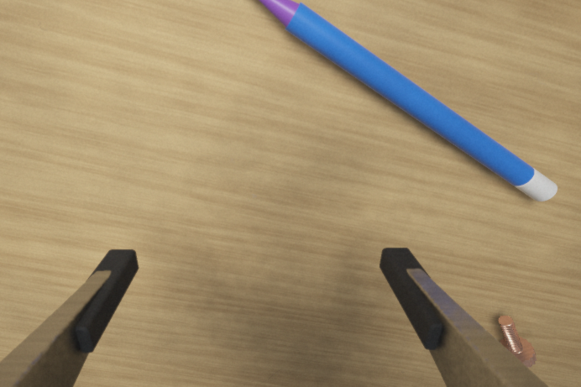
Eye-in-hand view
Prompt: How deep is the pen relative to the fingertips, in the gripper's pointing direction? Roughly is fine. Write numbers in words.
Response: thirty-one millimetres

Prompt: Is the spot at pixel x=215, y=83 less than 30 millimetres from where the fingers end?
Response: no

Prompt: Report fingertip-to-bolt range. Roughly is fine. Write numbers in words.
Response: one hundred forty-eight millimetres

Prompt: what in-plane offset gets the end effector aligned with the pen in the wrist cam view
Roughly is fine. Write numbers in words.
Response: fifty millimetres right / forty-six millimetres up

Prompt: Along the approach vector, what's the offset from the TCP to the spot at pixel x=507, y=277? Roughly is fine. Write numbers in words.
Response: forty millimetres

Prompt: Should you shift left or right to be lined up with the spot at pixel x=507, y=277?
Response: right

